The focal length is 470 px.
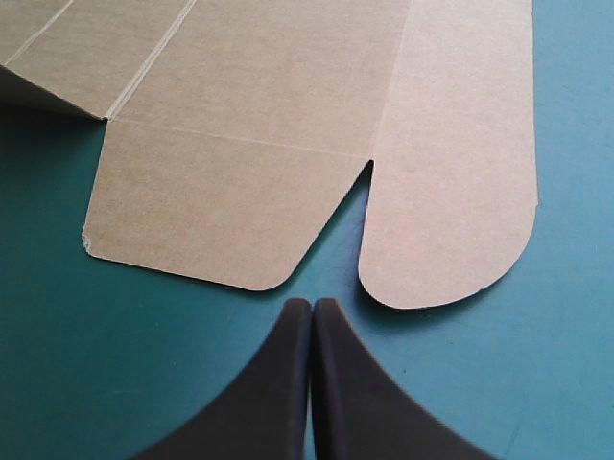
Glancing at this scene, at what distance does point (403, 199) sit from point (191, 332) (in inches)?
5.60

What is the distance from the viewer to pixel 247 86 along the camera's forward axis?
342mm

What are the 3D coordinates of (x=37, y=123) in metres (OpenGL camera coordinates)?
(-0.180, 0.057, -0.322)

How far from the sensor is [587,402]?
0.22 meters

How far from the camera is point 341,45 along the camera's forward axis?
1.215 ft

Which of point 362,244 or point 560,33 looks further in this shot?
point 560,33

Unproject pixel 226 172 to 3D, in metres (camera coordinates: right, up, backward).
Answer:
(-0.050, 0.022, -0.297)

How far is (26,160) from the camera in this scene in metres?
0.30

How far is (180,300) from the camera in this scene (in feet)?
0.82

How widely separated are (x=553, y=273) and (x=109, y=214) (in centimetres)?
25.2

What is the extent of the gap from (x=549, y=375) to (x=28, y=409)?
0.800 feet

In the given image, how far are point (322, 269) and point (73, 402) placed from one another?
0.442 ft

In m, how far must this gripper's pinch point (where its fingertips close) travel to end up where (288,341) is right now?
0.03

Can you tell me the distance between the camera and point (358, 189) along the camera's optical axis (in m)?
0.29

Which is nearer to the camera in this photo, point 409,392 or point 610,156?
point 409,392

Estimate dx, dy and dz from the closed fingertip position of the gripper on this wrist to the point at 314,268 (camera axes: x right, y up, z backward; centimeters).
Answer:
(0.3, -0.1, -13.7)

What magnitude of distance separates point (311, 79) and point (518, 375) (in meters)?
0.23

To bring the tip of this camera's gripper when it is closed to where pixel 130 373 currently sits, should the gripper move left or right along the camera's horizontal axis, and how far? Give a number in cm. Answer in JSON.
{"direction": "left", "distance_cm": 8.5}

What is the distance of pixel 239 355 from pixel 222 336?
13 mm

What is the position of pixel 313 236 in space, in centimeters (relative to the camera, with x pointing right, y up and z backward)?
(0.4, -1.6, -27.1)

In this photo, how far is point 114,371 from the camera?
8.99 inches

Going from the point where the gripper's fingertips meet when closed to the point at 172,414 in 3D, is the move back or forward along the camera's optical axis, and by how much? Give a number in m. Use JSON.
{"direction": "forward", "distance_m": 0.095}

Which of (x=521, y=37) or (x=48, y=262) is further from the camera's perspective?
(x=521, y=37)

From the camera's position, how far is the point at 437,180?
294mm

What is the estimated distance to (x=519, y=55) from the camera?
0.37 metres
